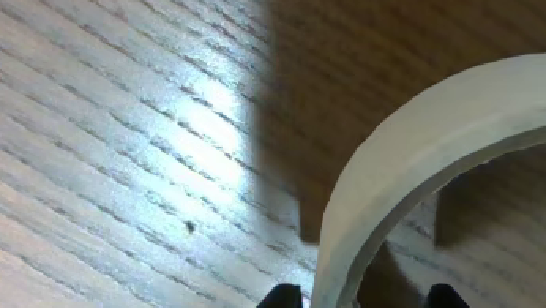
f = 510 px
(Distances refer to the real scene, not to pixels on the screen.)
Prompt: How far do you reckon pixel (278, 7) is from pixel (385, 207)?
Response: ~4.1 centimetres

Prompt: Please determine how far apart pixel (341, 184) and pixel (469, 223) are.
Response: ~2.9 centimetres

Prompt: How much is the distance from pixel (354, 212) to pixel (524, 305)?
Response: ~5.6 centimetres

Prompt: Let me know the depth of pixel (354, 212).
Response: ~7.9 centimetres

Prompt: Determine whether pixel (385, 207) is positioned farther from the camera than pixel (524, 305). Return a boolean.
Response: false

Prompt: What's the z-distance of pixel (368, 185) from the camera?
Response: ~7.9 centimetres

